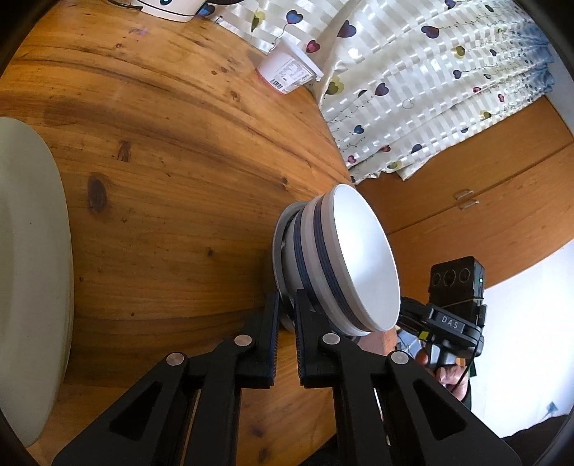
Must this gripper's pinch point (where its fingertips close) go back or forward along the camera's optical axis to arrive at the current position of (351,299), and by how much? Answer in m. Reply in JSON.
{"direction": "back", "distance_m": 0.023}

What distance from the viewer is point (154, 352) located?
91 mm

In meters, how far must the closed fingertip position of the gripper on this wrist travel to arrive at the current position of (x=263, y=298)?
0.039

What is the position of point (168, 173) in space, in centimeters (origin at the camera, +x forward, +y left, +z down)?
(13.6, 8.3, -4.8)

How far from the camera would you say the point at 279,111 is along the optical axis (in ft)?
1.061

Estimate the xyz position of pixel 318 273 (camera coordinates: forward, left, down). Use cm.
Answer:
(11.3, -1.7, 1.8)

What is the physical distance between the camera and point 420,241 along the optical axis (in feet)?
2.880

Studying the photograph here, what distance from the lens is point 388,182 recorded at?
996 mm

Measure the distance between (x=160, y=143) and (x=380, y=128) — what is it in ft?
3.118

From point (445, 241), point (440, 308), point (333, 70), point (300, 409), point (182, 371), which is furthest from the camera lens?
point (445, 241)

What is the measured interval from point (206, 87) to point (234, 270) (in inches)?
8.35

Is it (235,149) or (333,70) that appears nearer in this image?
(235,149)

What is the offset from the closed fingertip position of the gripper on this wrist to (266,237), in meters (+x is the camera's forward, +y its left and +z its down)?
(0.062, 0.016, -0.037)

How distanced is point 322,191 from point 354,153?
0.767 metres

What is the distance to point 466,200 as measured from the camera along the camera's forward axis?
730 mm

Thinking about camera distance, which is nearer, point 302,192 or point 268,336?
point 268,336

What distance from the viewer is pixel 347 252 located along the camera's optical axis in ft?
0.379

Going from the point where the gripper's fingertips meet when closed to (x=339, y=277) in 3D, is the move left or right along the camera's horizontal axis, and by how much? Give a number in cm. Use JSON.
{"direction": "right", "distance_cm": 2.8}

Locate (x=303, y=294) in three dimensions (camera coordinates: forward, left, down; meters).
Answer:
(0.112, -0.010, 0.028)

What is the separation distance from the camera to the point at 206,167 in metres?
0.165

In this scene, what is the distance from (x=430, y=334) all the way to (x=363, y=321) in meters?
0.152

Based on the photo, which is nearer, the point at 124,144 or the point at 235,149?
the point at 124,144

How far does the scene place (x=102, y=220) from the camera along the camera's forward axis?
9.1 centimetres

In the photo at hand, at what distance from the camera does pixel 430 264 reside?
836mm

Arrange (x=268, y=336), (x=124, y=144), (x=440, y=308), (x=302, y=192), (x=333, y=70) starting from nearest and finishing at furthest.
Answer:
(x=268, y=336), (x=124, y=144), (x=440, y=308), (x=302, y=192), (x=333, y=70)

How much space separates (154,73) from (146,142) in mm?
103

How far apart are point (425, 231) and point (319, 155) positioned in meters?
0.773
